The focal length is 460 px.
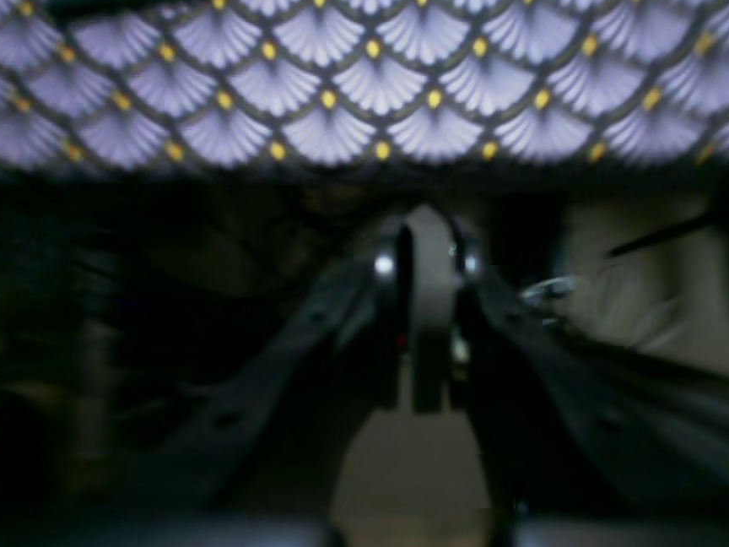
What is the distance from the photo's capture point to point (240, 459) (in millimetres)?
58

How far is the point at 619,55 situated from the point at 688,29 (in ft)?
0.086

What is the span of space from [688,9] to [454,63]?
0.086m

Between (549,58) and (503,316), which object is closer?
(503,316)

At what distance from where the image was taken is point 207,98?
18.1cm

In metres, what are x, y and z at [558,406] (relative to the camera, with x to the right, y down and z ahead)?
(0.028, 0.019, 0.063)

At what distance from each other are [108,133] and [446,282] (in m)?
0.157

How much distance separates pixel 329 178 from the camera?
0.184 metres

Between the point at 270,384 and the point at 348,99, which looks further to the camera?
the point at 348,99

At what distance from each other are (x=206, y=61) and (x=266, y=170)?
1.84 inches

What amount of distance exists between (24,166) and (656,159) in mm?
240

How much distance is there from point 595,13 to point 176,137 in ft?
0.529

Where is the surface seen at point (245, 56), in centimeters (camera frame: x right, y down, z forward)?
(-4.4, -8.2, 18.0)

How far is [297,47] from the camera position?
0.579 feet

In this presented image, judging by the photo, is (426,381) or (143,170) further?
(143,170)

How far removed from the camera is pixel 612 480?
0.051m

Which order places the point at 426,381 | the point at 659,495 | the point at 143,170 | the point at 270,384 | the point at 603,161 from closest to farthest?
1. the point at 659,495
2. the point at 270,384
3. the point at 426,381
4. the point at 603,161
5. the point at 143,170

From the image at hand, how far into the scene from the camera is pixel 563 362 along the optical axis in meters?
0.071

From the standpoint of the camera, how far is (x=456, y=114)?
165 mm

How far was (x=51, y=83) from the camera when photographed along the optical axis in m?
0.192

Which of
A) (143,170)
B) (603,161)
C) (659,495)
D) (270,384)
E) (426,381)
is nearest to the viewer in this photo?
(659,495)

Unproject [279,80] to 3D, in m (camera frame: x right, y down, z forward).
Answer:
(-0.031, -0.073, 0.177)

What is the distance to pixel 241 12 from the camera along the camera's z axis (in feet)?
0.592
